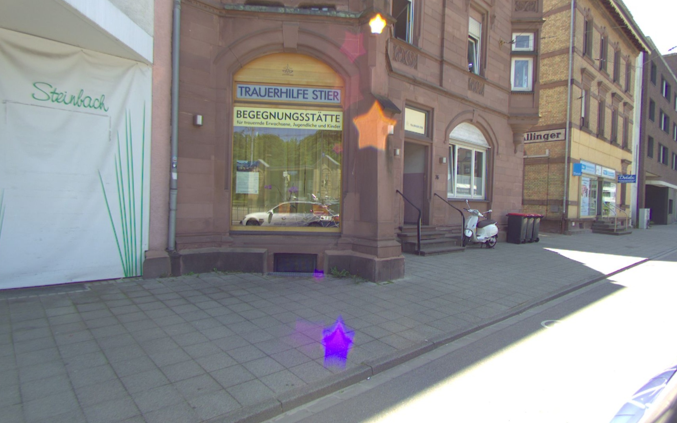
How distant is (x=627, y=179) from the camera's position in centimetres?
2581

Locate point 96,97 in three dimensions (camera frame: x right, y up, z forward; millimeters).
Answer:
(-3555, 1607, 5591)

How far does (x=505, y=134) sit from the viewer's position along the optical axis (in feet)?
47.6

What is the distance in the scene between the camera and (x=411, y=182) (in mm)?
11995

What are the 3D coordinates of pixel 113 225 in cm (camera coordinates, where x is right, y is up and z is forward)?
(-343, -21, 583)

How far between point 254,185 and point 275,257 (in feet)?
4.48

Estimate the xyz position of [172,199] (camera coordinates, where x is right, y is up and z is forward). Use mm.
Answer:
(-2708, 188, 6253)

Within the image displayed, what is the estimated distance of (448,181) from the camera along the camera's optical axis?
12017 millimetres

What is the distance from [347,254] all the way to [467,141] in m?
7.87

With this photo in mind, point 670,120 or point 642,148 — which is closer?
point 642,148

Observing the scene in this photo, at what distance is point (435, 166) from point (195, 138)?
23.6ft

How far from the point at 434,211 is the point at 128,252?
8.29 m

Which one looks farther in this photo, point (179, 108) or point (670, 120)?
point (670, 120)

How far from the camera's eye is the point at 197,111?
666 centimetres

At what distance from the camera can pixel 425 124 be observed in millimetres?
11387

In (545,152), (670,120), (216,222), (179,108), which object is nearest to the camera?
(179,108)

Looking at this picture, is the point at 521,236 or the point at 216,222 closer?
the point at 216,222

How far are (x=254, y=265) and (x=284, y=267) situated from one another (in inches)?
23.2

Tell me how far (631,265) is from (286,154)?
939 centimetres

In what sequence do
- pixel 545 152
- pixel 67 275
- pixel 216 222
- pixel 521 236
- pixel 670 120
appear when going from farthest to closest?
1. pixel 670 120
2. pixel 545 152
3. pixel 521 236
4. pixel 216 222
5. pixel 67 275

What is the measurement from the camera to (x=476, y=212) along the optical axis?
1173 cm

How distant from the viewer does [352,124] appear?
725 cm

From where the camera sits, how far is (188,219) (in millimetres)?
6631
